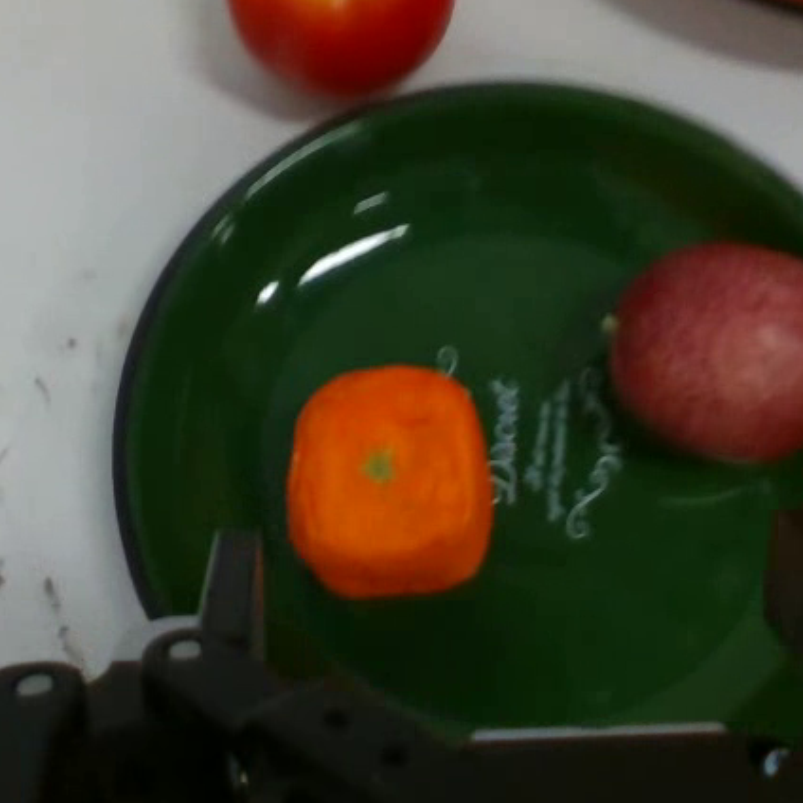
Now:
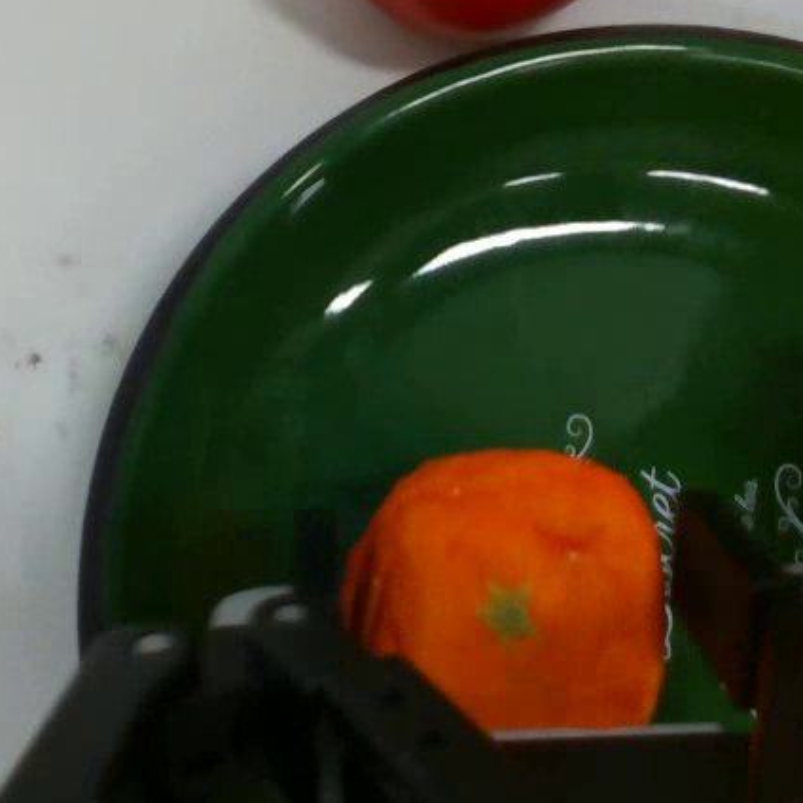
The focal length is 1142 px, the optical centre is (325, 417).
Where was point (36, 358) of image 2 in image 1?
[73, 343]
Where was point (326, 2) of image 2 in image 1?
[249, 78]
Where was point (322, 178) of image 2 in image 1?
[250, 204]
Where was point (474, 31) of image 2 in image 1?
[347, 93]
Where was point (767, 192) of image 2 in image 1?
[558, 184]
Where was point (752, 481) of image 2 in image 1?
[560, 381]
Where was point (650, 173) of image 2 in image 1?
[476, 178]
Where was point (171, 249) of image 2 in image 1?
[156, 260]
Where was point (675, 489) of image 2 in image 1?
[508, 391]
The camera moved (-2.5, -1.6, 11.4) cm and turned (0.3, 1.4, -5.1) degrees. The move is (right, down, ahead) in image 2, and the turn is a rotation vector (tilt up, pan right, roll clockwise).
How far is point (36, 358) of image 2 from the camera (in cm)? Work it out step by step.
In image 1: (73, 343)
Lens distortion: small
With the camera's turn undone = (73, 343) rotated by (-0.3, -1.4, 5.1) degrees = (51, 325)
Disparity in y = 325 - 358 = -33 px
Pixels from centre = 325 - 417 = -92 px
Depth = (focal length * move down - pixels from centre * move ahead) / disparity = (1142 * (-1.6) - (-92) * 11.4) / (-33) = (-1827.2 - (-1048.8)) / (-33) = -778.4 / (-33) = 23.6 cm
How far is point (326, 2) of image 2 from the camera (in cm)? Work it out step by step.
In image 1: (249, 78)
Lens distortion: small
With the camera's turn undone = (249, 78) rotated by (-0.3, -1.4, 5.1) degrees = (251, 77)
Disparity in x = 251 - 326 = -75 px
Pixels from centre = 251 - 325 = -74 px
Depth = (focal length * move right - pixels from centre * move ahead) / disparity = (1142 * (-2.5) - (-74) * 11.4) / (-75) = (-2855 - (-843.6)) / (-75) = -2011.4 / (-75) = 26.8 cm
